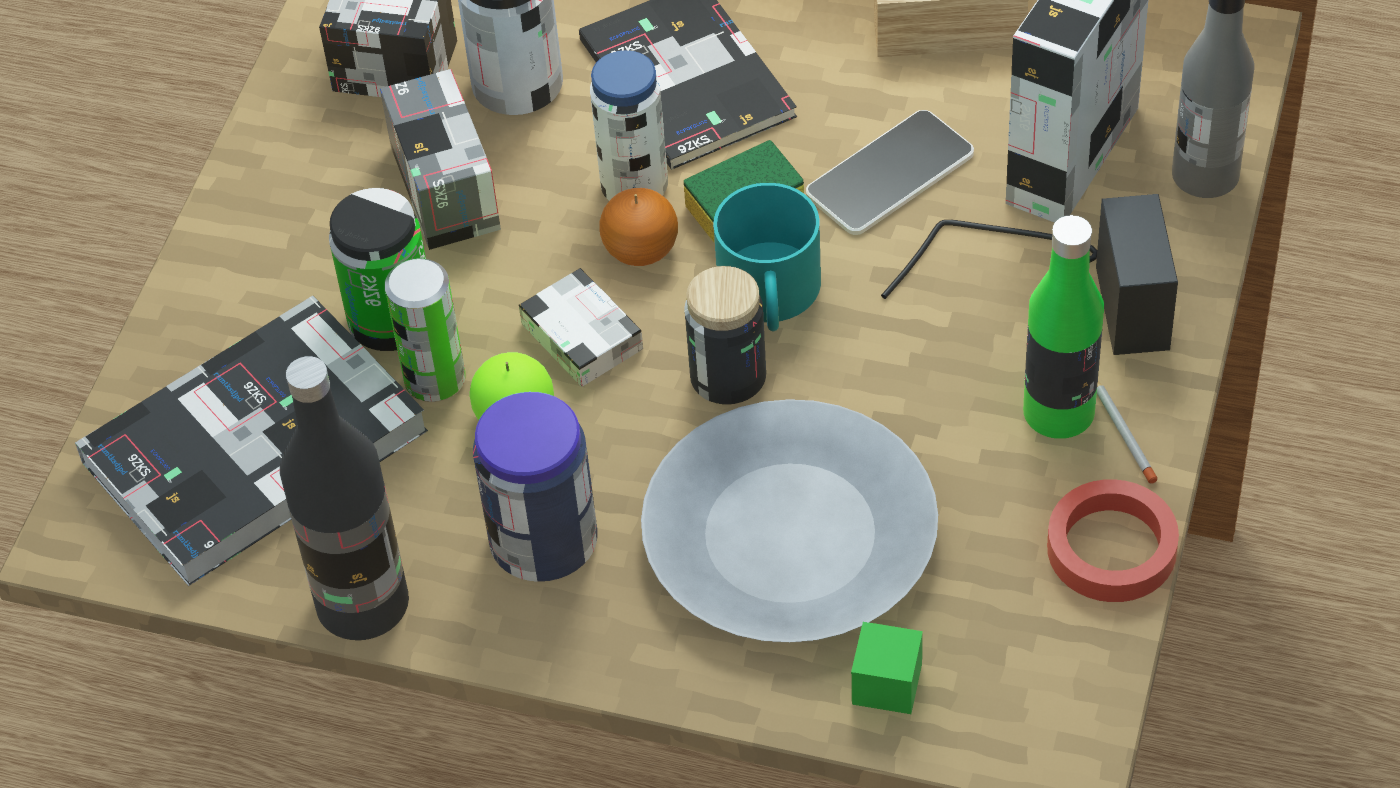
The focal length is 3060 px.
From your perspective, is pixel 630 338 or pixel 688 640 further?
pixel 630 338

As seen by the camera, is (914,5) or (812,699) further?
(914,5)

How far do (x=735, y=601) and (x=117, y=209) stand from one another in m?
1.75

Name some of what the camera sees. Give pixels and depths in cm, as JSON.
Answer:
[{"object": "pen", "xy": [1126, 434], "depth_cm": 253.4}]

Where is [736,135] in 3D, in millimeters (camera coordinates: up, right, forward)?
(234, 33, 2762)

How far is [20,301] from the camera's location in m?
3.87

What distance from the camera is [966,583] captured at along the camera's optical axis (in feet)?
8.07

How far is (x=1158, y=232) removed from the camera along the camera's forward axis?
2.56 m

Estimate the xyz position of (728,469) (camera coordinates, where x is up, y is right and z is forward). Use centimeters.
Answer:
(-6.3, 2.4, 253.3)

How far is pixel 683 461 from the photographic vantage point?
2525 millimetres

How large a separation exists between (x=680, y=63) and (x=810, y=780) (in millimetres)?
944

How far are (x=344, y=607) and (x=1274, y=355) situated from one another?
1644 millimetres

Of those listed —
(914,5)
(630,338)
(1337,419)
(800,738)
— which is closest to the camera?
(800,738)

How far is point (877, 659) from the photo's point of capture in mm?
2365

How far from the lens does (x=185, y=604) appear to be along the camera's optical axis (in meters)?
2.49

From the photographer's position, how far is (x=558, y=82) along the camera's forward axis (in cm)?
279.7

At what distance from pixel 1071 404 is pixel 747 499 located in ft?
0.91

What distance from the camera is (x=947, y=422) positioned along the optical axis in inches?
100.83
